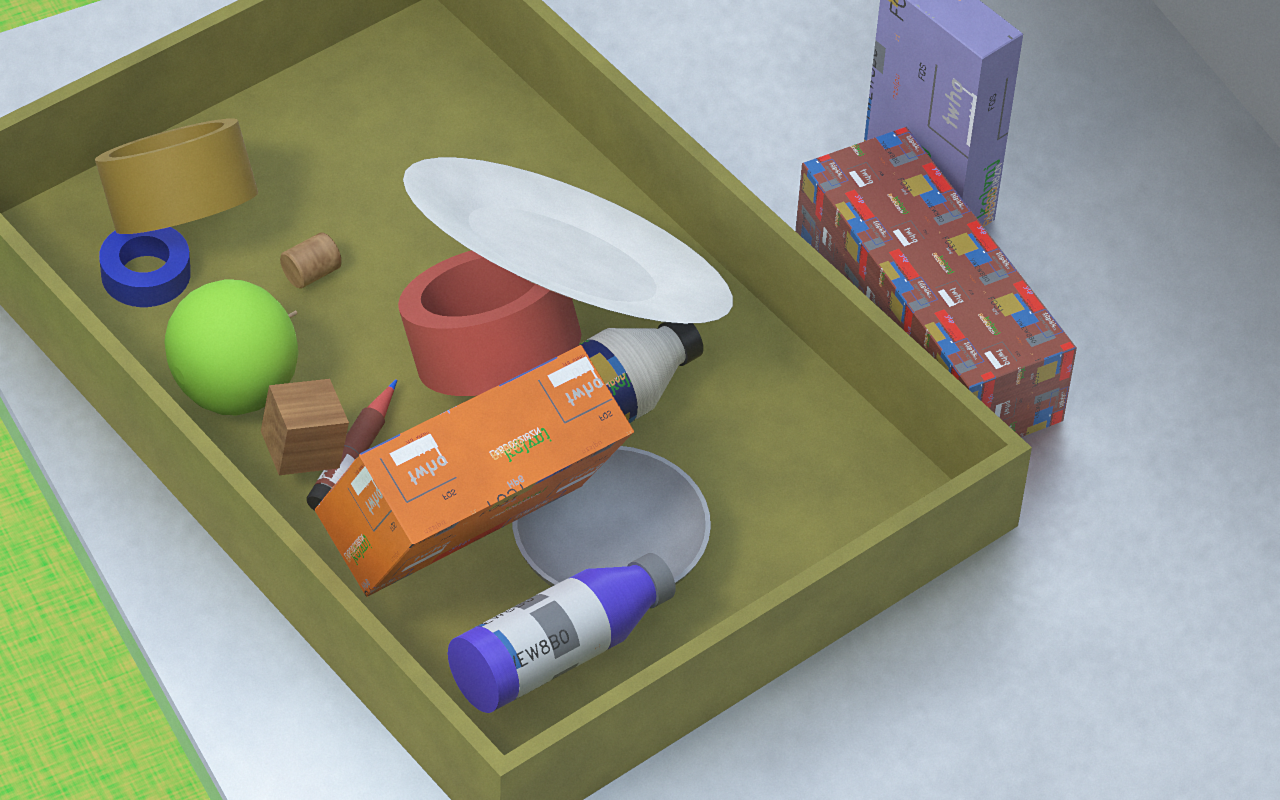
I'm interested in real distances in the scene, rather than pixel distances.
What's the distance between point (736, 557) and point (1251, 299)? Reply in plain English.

It comes to 0.41 m.

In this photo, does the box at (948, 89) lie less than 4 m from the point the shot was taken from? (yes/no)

yes

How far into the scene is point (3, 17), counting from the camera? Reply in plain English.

Looks like 3.76 m.

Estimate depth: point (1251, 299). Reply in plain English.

About 2.55 m from the camera.

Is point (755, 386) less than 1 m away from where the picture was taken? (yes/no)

no

